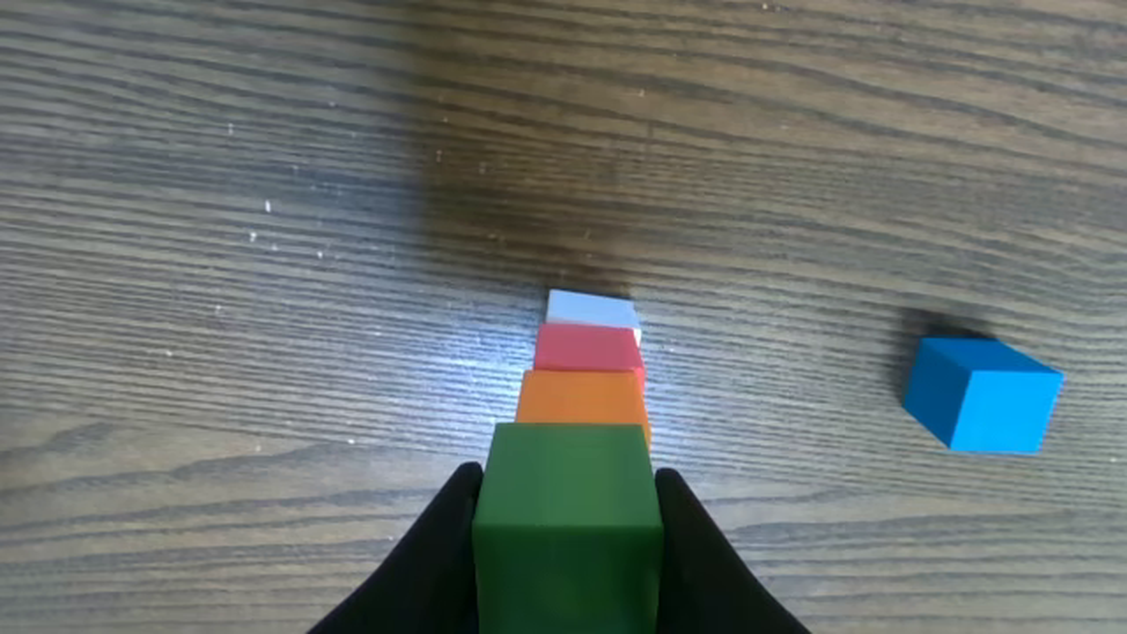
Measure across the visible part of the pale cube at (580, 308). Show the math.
Physical span ≈ 2.7 cm
Edges: (548, 302), (638, 321)
Span in pixels = √((638 - 548)² + (321 - 302)²) = 92 px
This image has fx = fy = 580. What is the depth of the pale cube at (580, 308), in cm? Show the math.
Distance = focal length · physical span / span in pixels = 580 · 2.7 / 92 = 17.0 cm
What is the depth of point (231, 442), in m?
0.199
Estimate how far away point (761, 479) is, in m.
0.203
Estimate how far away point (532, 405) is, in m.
0.118
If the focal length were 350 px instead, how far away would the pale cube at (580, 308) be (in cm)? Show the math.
Distance = focal length · physical span / span in pixels = 350 · 2.7 / 92 = 10.3 cm
